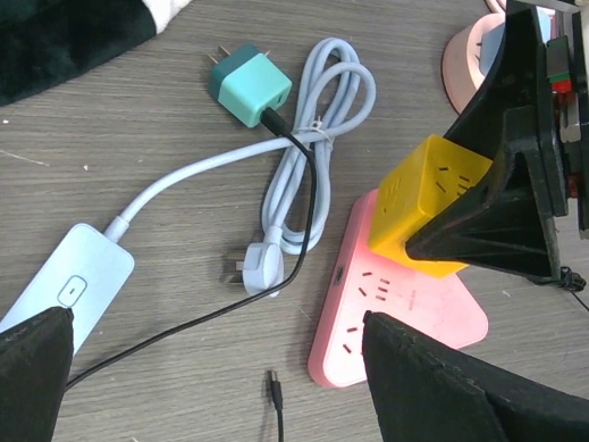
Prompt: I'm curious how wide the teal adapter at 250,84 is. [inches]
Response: 1.9

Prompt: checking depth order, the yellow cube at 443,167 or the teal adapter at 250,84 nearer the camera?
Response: yellow cube

